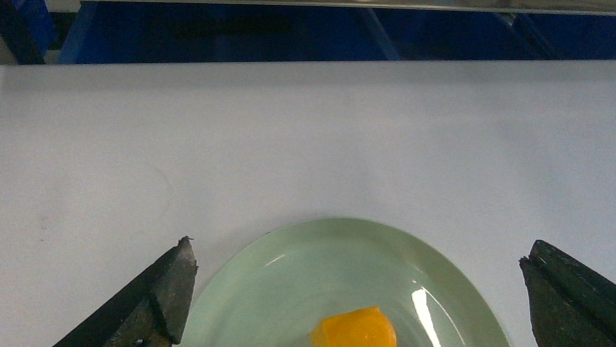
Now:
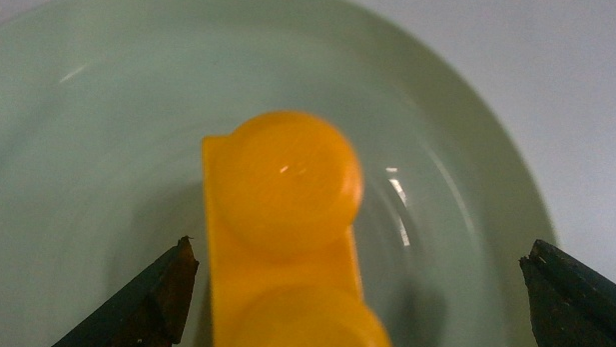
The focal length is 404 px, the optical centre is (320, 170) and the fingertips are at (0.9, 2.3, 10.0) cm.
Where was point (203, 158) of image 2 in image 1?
[324, 329]
